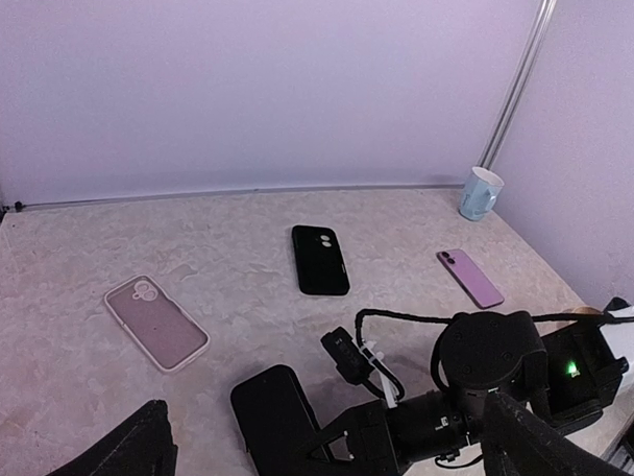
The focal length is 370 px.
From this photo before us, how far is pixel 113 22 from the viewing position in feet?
1.409

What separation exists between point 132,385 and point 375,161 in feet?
2.206

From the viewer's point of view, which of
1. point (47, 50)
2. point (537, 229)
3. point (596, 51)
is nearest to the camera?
point (47, 50)

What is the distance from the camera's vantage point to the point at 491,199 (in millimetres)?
758

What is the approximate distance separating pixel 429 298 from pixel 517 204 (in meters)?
0.535

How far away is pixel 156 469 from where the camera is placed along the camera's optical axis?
82 mm

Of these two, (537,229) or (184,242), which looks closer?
(184,242)

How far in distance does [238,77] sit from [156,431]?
59.8 centimetres

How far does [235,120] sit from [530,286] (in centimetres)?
66.5

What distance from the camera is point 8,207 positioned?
52.0 cm

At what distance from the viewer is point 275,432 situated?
0.320 meters

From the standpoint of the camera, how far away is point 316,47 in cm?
59.7

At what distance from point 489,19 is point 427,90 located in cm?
24.1

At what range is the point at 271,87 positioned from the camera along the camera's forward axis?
61.6cm

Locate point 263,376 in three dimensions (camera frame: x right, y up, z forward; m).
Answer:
(-0.055, -0.140, 0.354)

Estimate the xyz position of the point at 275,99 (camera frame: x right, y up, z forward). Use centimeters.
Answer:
(-7.5, 25.0, 63.4)

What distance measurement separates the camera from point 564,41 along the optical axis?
0.686 meters

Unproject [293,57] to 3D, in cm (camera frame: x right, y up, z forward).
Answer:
(-4.2, 31.5, 59.3)

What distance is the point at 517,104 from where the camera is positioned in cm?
86.5

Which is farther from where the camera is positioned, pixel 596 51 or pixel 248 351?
pixel 596 51

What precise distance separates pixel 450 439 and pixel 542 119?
0.871 meters

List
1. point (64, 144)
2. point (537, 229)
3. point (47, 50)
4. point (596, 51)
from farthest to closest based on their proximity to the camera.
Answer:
point (537, 229)
point (596, 51)
point (64, 144)
point (47, 50)

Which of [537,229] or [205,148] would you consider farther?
[537,229]
